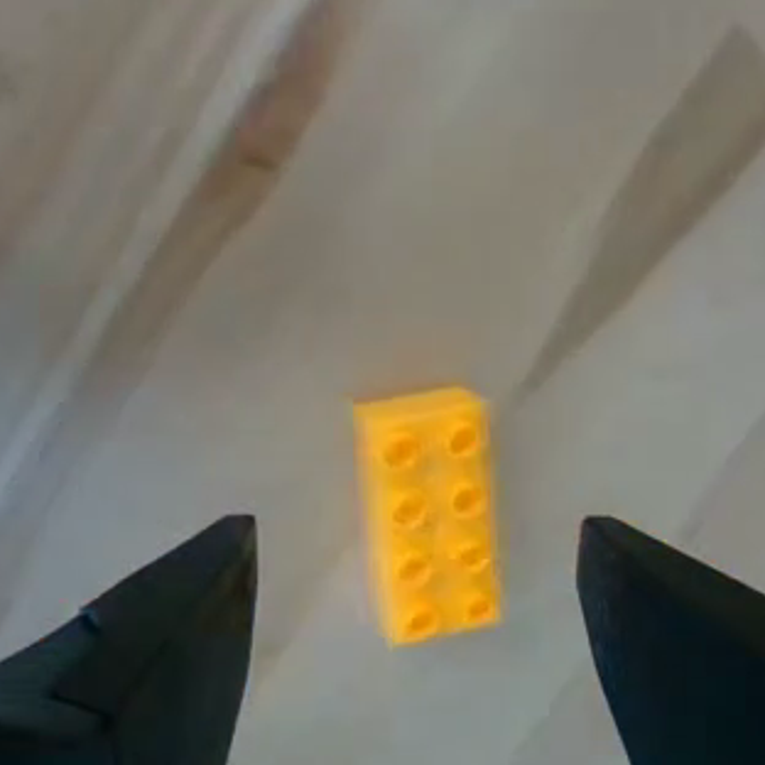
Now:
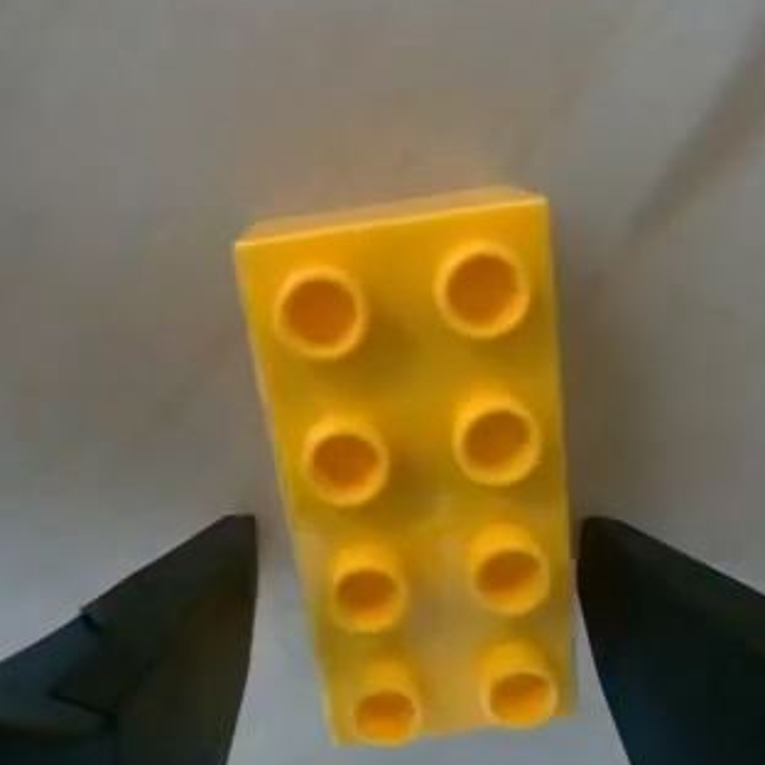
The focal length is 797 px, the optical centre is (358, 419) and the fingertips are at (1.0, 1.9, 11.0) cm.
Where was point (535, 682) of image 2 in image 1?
[484, 604]
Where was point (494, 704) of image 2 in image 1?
[468, 616]
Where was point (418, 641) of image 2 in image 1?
[435, 589]
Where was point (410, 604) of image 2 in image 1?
[431, 572]
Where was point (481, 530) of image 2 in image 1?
[459, 538]
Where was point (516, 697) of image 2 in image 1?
[477, 612]
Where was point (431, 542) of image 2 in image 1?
[439, 545]
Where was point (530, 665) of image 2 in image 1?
[482, 596]
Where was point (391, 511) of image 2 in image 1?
[423, 532]
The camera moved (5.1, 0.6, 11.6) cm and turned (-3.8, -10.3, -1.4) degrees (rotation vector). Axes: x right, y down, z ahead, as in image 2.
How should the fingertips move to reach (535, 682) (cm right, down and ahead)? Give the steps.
Same point in image 1: (484, 604)
Lens distortion: small
Corrected for the turn = (484, 604) rotated by (3.8, 10.3, 1.4) degrees = (630, 561)
Parallax in y = 561 - 682 = -121 px
Pixels from centre = 561 - 419 = 142 px
Depth = (focal length * move down - pixels from centre * move ahead) / parallax = (797 * 0.6 - 142 * 11.6) / (-121) = (478.2 - 1647.2) / (-121) = -1169 / (-121) = 9.7 cm
Right of the camera = (x - centre x) * depth / focal length = (535 - 358) * 9.7 / 797 = 2.2 cm
Down from the camera = (y - centre y) * depth / focal length = (682 - 419) * 9.7 / 797 = 3.2 cm
From the fingertips = (right, down, depth) - fingertips = (2.2, 3.2, 9.7) - (1.0, 1.9, 11.0) = (1.2, 1.3, -1.3) cm
If I closed now, would that point be between the fingertips? yes
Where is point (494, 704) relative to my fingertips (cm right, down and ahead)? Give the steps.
Same point in image 1: (468, 616)
Lens distortion: small
Corrected for the turn = (468, 616) rotated by (3.8, 10.3, 1.4) degrees = (612, 572)
Parallax in y = 572 - 704 = -132 px
Pixels from centre = 572 - 419 = 153 px
Depth = (focal length * move down - pixels from centre * move ahead) / parallax = (797 * 0.6 - 153 * 11.6) / (-132) = (478.2 - 1774.8) / (-132) = -1296.6 / (-132) = 9.8 cm
Right of the camera = (x - centre x) * depth / focal length = (494 - 358) * 9.8 / 797 = 1.7 cm
Down from the camera = (y - centre y) * depth / focal length = (704 - 419) * 9.8 / 797 = 3.5 cm
From the fingertips = (right, down, depth) - fingertips = (1.7, 3.5, 9.8) - (1.0, 1.9, 11.0) = (0.7, 1.6, -1.2) cm
If I closed now, would that point be between the fingertips? maybe
